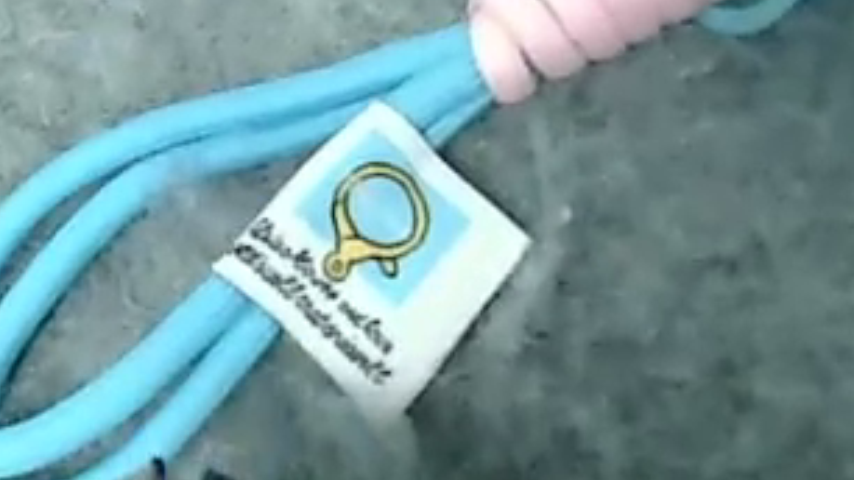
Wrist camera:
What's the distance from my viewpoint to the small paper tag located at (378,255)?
The small paper tag located at (378,255) sits about 15.3 centimeters away.
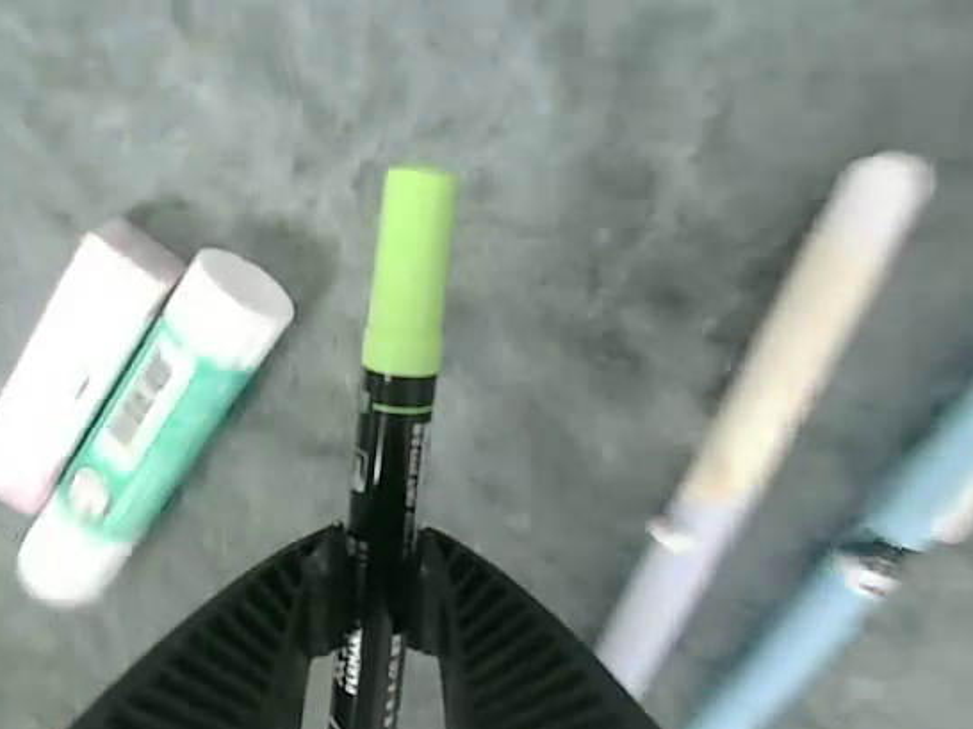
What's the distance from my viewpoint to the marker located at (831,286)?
The marker located at (831,286) sits about 14.5 centimeters away.
